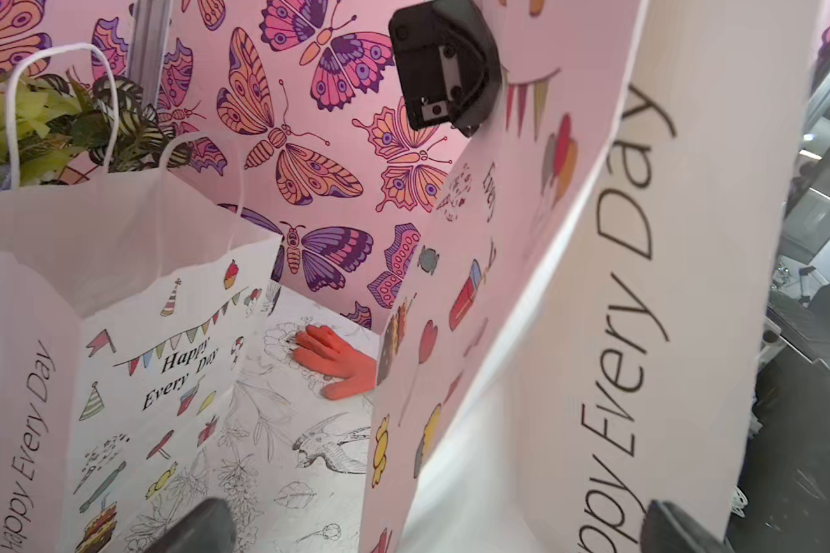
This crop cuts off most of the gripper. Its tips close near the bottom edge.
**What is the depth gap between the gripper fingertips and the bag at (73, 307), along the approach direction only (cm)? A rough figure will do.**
16cm

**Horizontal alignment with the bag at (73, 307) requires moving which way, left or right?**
left

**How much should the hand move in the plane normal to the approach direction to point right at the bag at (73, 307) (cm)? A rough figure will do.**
22cm left, 4cm down

